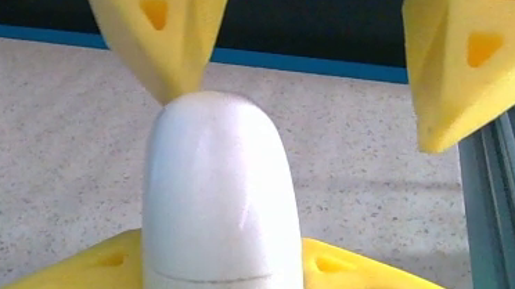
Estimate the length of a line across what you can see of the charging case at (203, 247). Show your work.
Actual size ≈ 1.9 cm
Opposite edges: (143, 250), (301, 243)
Size in the image = √((301 − 143)² + (250 − 243)²) = 158 px
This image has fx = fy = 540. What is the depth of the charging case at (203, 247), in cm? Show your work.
Depth = focal length × actual size ÷ size in the image = 540 × 1.9 ÷ 158 = 6.5 cm
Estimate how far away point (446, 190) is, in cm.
44.2
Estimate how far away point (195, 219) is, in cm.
6.2
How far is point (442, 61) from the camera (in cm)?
8.7
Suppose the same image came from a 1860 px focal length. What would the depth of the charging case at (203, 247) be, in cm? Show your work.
Depth = focal length × actual size ÷ size in the image = 1860 × 1.9 ÷ 158 = 22.4 cm
